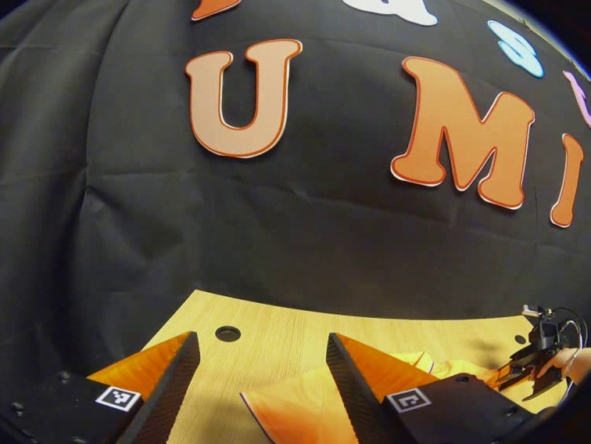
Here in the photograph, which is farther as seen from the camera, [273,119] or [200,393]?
[273,119]

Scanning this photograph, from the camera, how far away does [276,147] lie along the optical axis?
51.6 cm

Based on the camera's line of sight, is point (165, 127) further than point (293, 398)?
Yes

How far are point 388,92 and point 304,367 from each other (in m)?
0.65

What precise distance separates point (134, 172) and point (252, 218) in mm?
344

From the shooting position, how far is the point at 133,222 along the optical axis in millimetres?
579

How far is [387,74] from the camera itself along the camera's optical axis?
41.8cm

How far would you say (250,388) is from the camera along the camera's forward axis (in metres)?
0.34

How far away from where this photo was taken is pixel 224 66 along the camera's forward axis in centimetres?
47.9

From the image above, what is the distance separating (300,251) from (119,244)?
1.657 ft

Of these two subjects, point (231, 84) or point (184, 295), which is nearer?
point (231, 84)

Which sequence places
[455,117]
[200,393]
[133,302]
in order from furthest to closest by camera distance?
1. [133,302]
2. [455,117]
3. [200,393]

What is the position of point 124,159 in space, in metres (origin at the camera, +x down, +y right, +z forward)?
(-0.191, -0.434, 0.519)

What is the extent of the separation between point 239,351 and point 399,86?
70.7 centimetres

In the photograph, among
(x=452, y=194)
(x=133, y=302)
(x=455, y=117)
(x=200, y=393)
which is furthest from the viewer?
(x=133, y=302)

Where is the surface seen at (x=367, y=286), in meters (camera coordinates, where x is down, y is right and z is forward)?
(0.181, 0.182, 0.589)

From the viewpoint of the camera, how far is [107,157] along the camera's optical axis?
497mm

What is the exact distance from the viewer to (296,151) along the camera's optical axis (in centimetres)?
51.0

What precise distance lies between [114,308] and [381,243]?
0.79m

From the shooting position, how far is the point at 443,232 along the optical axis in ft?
1.68

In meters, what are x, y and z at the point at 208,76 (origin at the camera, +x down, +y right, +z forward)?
(-0.415, -0.202, 0.497)

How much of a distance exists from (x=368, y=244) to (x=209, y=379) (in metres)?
0.46

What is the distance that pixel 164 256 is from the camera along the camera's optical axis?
0.64 meters
